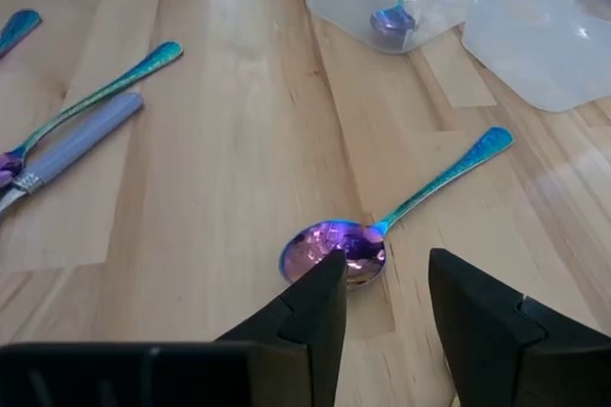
> Suppose the iridescent spoon located at (342,235) gets towed away from the teal spoon located at (25,19). Which side of the iridescent spoon located at (342,235) is at the front, left or right?
Right.
> Looking from the bottom of the picture upward, is the teal spoon located at (25,19) seen earlier than the iridescent spoon located at (342,235)?
No.
> Suppose scene points in front of the lens get negative z values. Which object's z is the minimum of the two, the iridescent spoon located at (342,235) or the teal spoon located at (25,19)?
The teal spoon.
> In standard image pixel coordinates, would the check x(the teal spoon located at (25,19)) < x(the iridescent spoon located at (342,235)) pass?
Yes.
